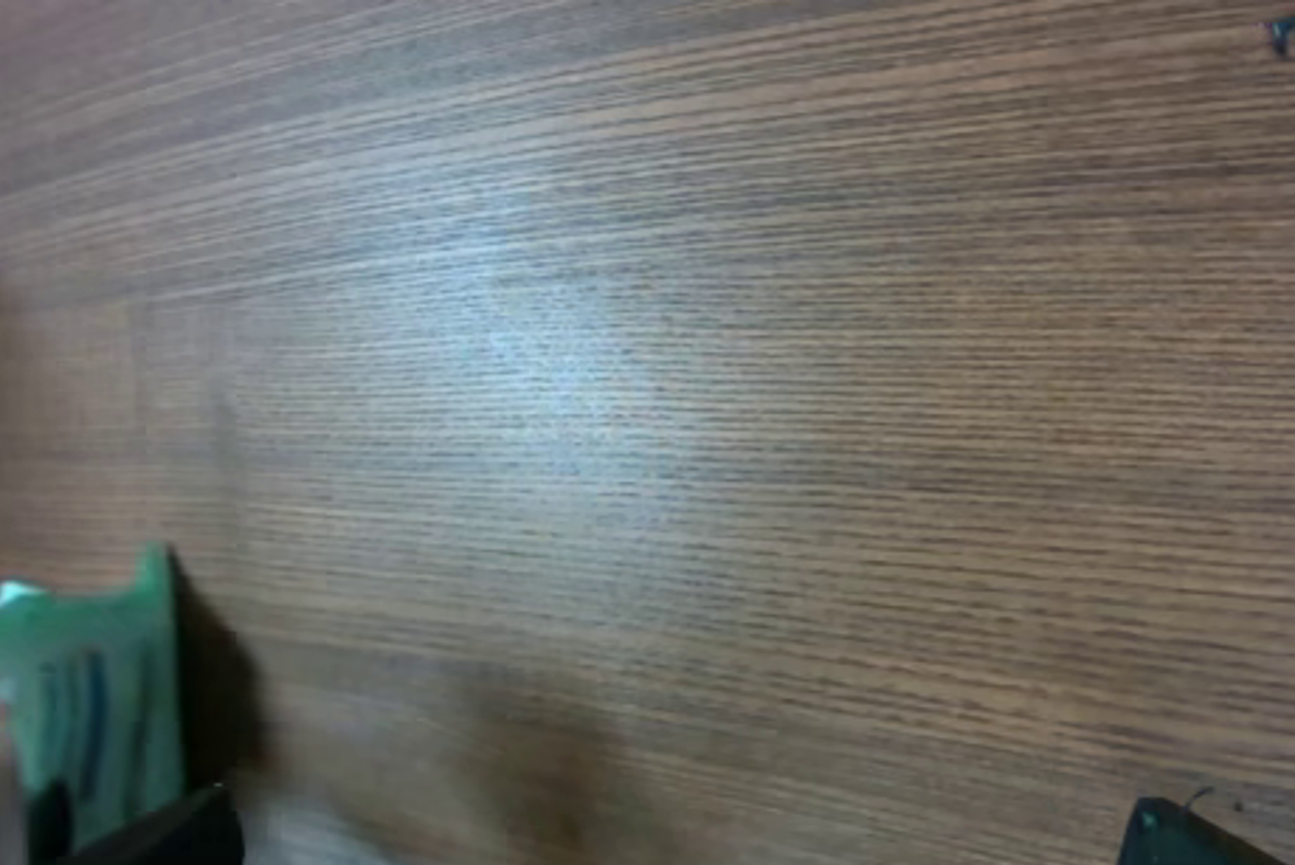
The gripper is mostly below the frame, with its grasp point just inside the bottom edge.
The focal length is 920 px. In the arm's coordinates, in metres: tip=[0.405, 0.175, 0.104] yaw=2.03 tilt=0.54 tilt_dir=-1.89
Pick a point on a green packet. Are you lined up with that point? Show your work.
Green packet: at (83, 722)
Spot straight below the gripper: (884, 637)
Error right in the image ≈ -0.215 m
Error up in the image ≈ -0.037 m
Image right, in the arm's axes = (cos(yaw), sin(yaw)) = (cos(2.03), sin(2.03)) = (-0.443, 0.896)
Image up, in the arm's axes = (-sin(yaw), cos(yaw)) = (-0.896, -0.443)
Move = error right × image right + error up × image up = -0.215 × (-0.443, 0.896) + (-0.037) × (-0.896, -0.443) = (0.128, -0.176) m
Target = tip + move = (0.405, 0.175) + (0.128, -0.176) = (0.533, -0.001) m
Distance to move = √(0.128² + (-0.176)²) = 0.218 m
Lined up (within 0.02 m)? 0.218 ≥ 0.02, so no
